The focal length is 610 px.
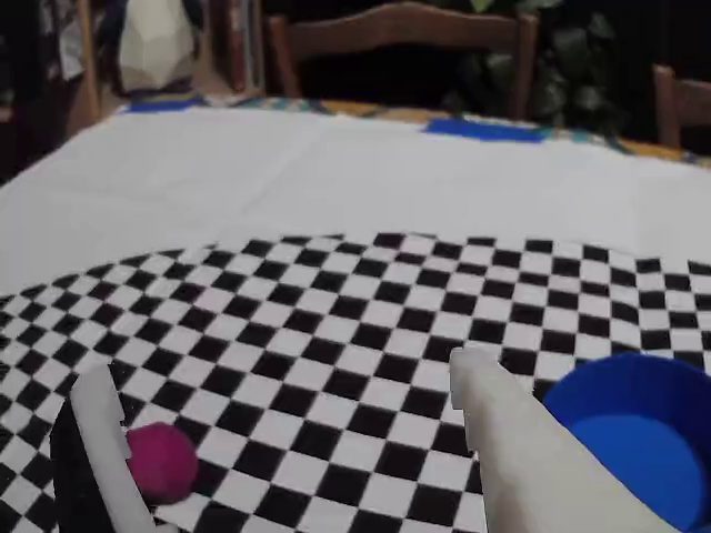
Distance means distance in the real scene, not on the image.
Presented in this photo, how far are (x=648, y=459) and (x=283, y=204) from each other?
12.68 inches

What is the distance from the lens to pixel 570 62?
0.948 metres

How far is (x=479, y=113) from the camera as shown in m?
1.043

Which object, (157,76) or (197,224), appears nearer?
(197,224)

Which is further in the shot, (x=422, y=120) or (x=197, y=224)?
(x=422, y=120)

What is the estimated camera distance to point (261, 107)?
0.652 meters

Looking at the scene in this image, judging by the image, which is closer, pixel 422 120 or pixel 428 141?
pixel 428 141

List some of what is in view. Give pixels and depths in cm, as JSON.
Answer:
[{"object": "ball", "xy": [162, 460], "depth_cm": 21.5}]

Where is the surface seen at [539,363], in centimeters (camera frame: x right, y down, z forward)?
(7.3, 5.3, 30.9)

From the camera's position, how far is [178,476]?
0.217 m

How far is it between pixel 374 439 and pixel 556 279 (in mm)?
170

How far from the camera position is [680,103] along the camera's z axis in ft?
1.996

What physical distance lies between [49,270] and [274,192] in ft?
0.642

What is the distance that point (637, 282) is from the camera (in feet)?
1.226

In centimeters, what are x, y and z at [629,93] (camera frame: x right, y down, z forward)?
(41.1, -30.1, 98.5)

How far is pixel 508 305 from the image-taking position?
1.149ft

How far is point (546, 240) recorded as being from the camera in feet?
1.362

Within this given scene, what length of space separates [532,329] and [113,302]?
256mm
